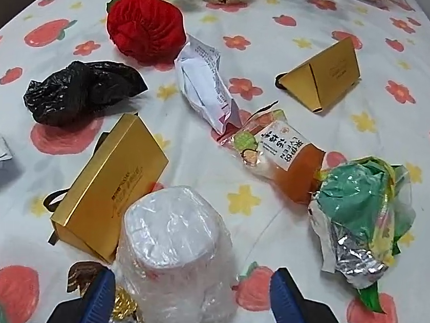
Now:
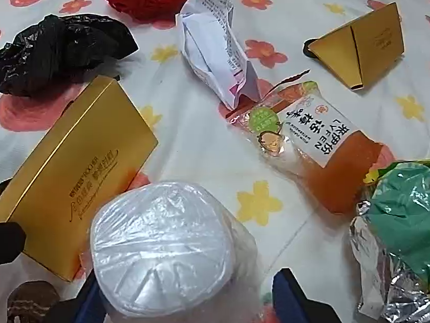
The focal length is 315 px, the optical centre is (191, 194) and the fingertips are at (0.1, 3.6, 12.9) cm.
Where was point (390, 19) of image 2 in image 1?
[345, 52]
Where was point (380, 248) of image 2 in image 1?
[328, 219]
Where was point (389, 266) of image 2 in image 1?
[335, 231]
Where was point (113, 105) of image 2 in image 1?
[138, 135]
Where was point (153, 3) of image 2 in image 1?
[156, 50]
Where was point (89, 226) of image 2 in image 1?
[122, 221]
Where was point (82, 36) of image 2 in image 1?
[105, 80]
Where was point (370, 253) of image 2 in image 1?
[323, 225]
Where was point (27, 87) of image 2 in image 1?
[62, 119]
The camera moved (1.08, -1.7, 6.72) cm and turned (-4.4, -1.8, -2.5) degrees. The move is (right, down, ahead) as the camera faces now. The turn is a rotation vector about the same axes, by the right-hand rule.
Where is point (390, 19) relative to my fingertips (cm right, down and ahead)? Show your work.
In image 1: (345, 52)
Lens distortion: too large to triangulate
Depth by eye ≈ 20.2 cm
Right of the camera ≈ 17.3 cm
Down from the camera ≈ -15.2 cm
From the fingertips = (right, down, depth) − fingertips = (17.3, -15.2, 20.2) − (0.1, 3.6, 12.9) = (17.2, -18.8, 7.3) cm
Is that point where the fingertips would close? no
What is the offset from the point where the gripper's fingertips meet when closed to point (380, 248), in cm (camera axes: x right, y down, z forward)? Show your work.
In image 1: (328, 219)
Lens distortion: too large to triangulate
Depth by eye ≈ 11.3 cm
Right of the camera ≈ 7.9 cm
Down from the camera ≈ 2.2 cm
From the fingertips = (right, down, depth) − fingertips = (7.9, 2.2, 11.3) − (0.1, 3.6, 12.9) = (7.8, -1.4, -1.6) cm
Is that point where the fingertips would close? no
